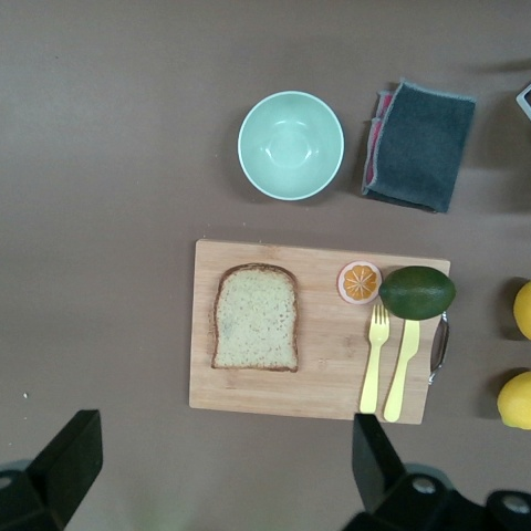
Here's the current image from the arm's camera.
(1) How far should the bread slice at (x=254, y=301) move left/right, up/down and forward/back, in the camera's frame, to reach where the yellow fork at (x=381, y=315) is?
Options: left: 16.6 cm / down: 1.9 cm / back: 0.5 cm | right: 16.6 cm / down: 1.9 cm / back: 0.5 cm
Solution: right: 16.6 cm / down: 1.9 cm / back: 0.5 cm
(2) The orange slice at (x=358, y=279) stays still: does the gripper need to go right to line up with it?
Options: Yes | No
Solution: Yes
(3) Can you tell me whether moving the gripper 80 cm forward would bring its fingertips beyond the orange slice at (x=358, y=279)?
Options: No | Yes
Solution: Yes
